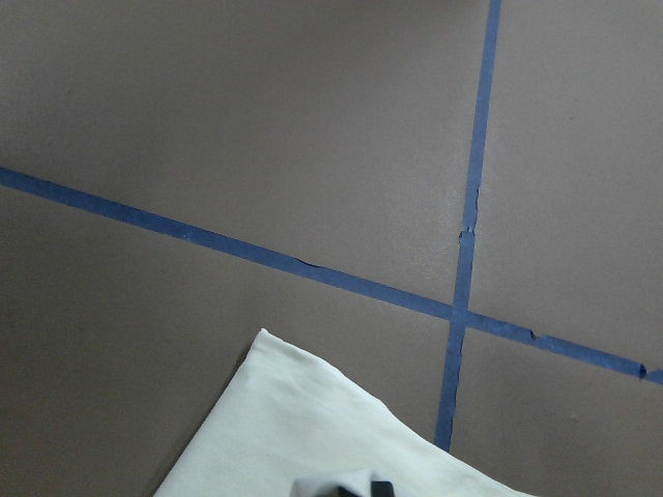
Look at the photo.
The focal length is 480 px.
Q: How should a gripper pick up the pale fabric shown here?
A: Pinch the fabric gently at its exposed corner and lift it slowly.
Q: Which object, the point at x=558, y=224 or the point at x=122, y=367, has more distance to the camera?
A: the point at x=558, y=224
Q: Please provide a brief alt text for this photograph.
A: Pale cloth on a blue-lined surface
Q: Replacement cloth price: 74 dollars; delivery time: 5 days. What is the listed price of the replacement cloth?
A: The listed price of the replacement cloth is 74 dollars.
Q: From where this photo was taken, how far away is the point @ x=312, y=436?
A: 24.4cm
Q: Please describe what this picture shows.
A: A piece of pale cloth lies on a brownish-grey surface marked with crossing blue lines, with part of a blurred object visible at the bottom edge.
